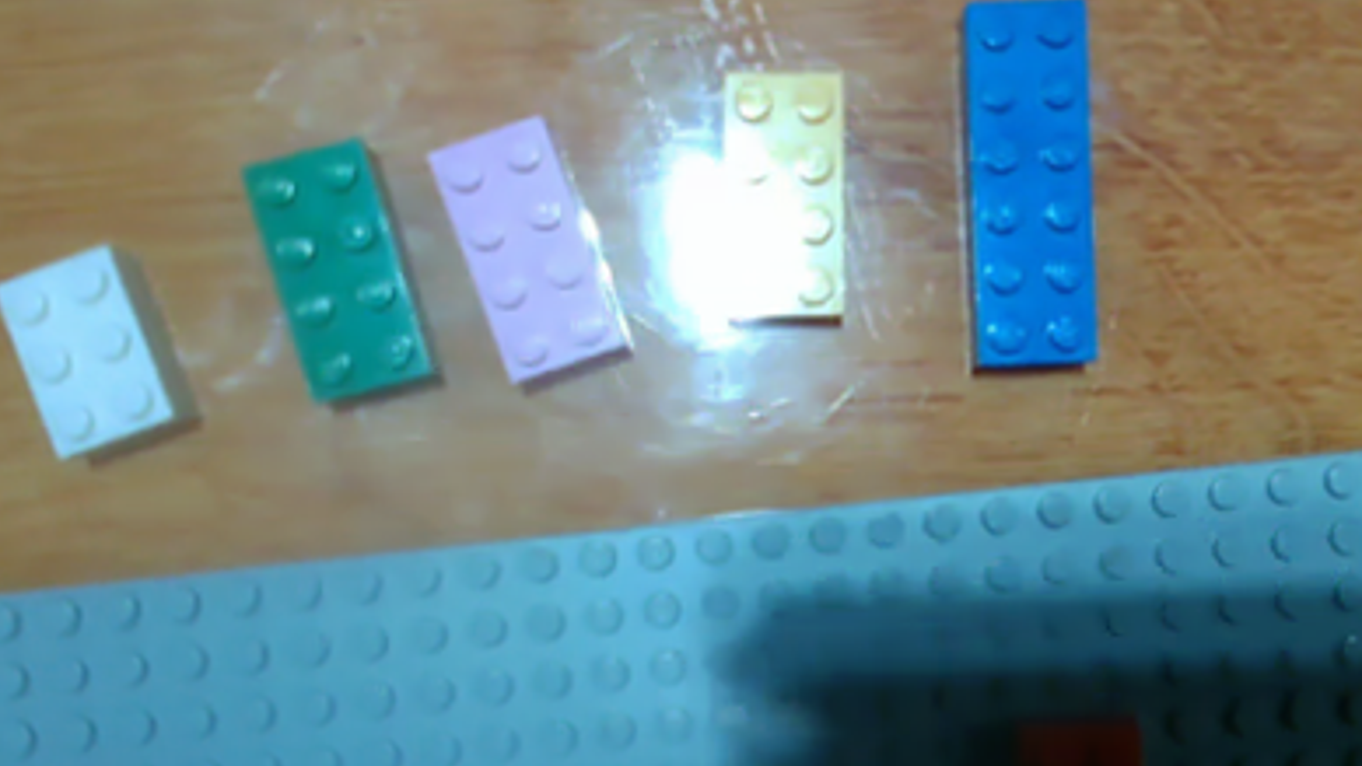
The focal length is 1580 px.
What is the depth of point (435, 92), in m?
0.22
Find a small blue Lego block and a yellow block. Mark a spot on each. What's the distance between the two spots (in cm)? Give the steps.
Small blue Lego block: at (1027, 148), depth ≈ 21.3 cm
Yellow block: at (779, 110), depth ≈ 21.2 cm
Offset across the image ≈ 3.4 cm
Depth offset = 21.3 − 21.2 = 0.1 cm
Straight-line distance = √(offset across the image² + depth offset²) = √(3.4² + 0.1²) = 3.4 cm
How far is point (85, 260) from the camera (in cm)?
20.7
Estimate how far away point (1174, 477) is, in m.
0.20
